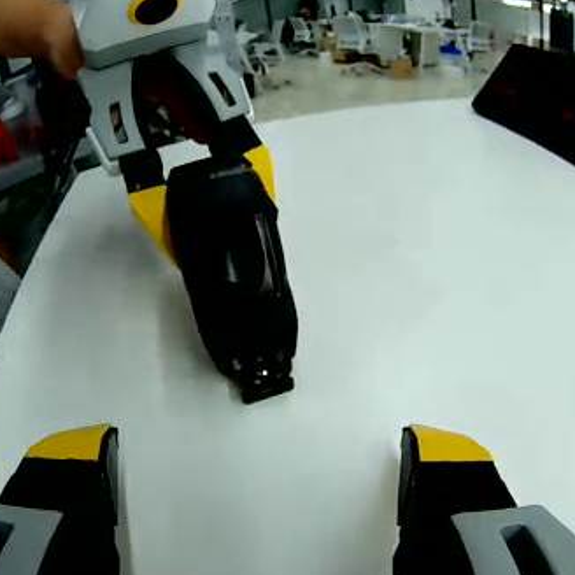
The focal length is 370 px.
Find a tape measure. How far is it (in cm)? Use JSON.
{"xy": [237, 265], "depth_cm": 14.9}
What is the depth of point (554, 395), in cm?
12.2
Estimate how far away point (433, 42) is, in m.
3.675
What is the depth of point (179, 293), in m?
0.226
